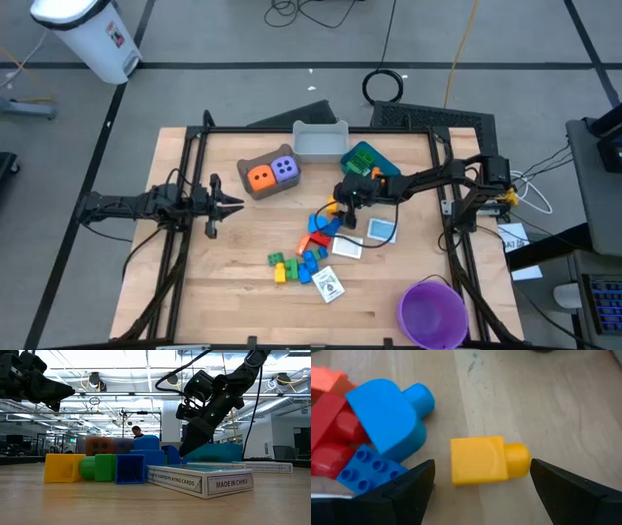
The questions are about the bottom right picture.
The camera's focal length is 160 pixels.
For the gripper to line up with the yellow brick at x=486, y=459, what vertical move in the gripper frame is needed, in centimeters? Answer in a sentence.
=> In the wrist camera image, the vertical offset of the yellow brick at x=486, y=459 from the gripper's pointing line is 0.5 centimeters up.
What lateral offset do the fingertips have to make up to be aligned with the yellow brick at x=486, y=459, in centimeters? Answer in a sentence.
=> For the fingers to line up with the yellow brick at x=486, y=459, the hand should shift 0.3 centimeters to the right.
What depth does the camera see the yellow brick at x=486, y=459 at, in centimeters? Answer in a sentence.
=> From the lens, the yellow brick at x=486, y=459 is about 10.5 centimeters away.
